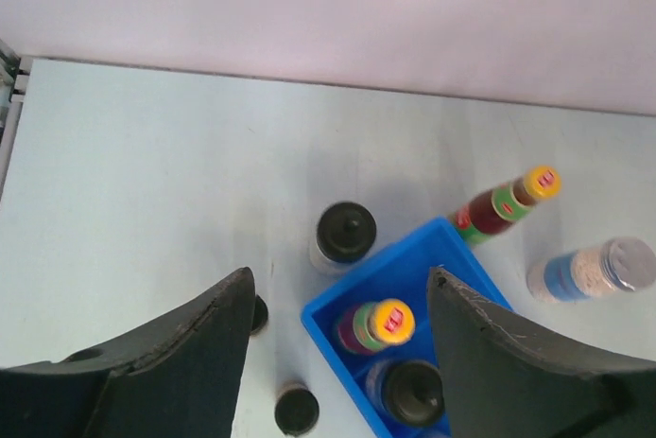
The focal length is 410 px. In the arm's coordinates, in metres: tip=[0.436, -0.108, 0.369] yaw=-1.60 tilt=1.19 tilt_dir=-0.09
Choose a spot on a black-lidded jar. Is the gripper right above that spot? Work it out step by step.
Black-lidded jar: pixel (343, 240)
Spot straight below the gripper: (292, 332)
Error right in the image ≈ 0.044 m
Error up in the image ≈ 0.085 m
Image right, in the arm's axes = (cos(yaw), sin(yaw)) = (cos(-1.60), sin(-1.60)) = (-0.029, -1.000)
Image up, in the arm's axes = (-sin(yaw), cos(yaw)) = (1.000, -0.029)
Move = error right × image right + error up × image up = 0.044 × (-0.029, -1.000) + 0.085 × (1.000, -0.029) = (0.084, -0.046) m
Target = tip + move = (0.436, -0.108) + (0.084, -0.046) = (0.520, -0.154) m
Distance to move = √(0.084² + (-0.046)²) = 0.096 m
Lined up (within 0.02 m)? 0.096 ≥ 0.02, so no
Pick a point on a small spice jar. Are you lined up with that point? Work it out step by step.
Small spice jar: pixel (608, 269)
Spot straight below the gripper: (292, 332)
Error right in the image ≈ 0.318 m
Error up in the image ≈ 0.058 m
Image right, in the arm's axes = (cos(yaw), sin(yaw)) = (cos(-1.60), sin(-1.60)) = (-0.029, -1.000)
Image up, in the arm's axes = (-sin(yaw), cos(yaw)) = (1.000, -0.029)
Move = error right × image right + error up × image up = 0.318 × (-0.029, -1.000) + 0.058 × (1.000, -0.029) = (0.049, -0.320) m
Target = tip + move = (0.436, -0.108) + (0.049, -0.320) = (0.485, -0.428) m
Distance to move = √(0.049² + (-0.320)²) = 0.324 m
Lined up (within 0.02 m)? 0.324 ≥ 0.02, so no
